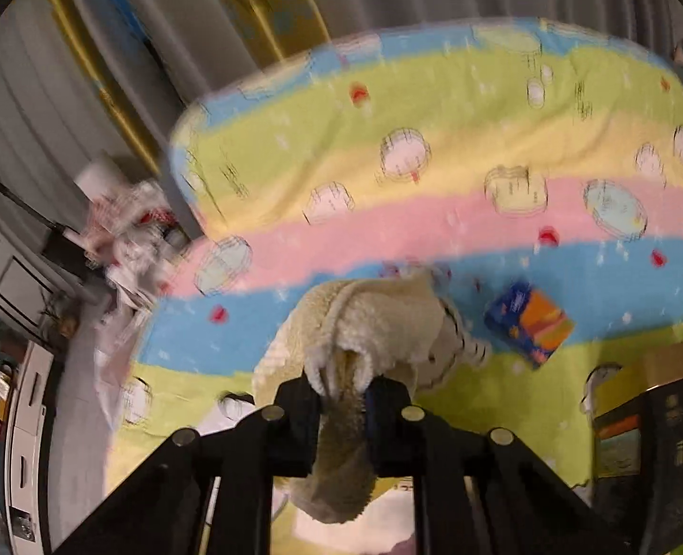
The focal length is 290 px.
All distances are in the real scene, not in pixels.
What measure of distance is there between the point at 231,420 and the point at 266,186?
0.33m

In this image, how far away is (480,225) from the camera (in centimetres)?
29.6

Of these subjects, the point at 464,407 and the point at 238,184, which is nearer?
the point at 464,407

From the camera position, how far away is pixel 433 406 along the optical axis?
0.691ft

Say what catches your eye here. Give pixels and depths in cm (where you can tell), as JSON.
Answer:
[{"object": "cream fluffy cloth", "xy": [381, 324]}, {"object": "blue-orange packet", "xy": [528, 322], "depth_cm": 19.8}, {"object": "striped cartoon bedsheet", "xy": [437, 131], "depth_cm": 33.7}, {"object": "dark box", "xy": [665, 454]}]

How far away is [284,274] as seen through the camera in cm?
35.6

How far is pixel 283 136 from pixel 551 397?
1.454 feet

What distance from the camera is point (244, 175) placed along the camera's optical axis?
42.1cm

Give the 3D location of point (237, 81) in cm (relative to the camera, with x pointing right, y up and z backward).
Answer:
(-30.3, 57.2, -67.1)

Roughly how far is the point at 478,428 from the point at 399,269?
175 mm

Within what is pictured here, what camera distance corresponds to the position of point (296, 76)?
359 mm

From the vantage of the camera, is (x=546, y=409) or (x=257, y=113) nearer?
(x=546, y=409)

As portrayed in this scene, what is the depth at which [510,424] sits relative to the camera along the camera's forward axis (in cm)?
17.9

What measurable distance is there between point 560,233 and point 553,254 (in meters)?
0.04

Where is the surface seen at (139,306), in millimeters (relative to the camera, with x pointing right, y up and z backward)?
(-463, -63, -551)

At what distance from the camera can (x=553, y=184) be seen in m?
0.29

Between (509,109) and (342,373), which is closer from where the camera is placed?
(342,373)

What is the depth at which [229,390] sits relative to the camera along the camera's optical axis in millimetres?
279
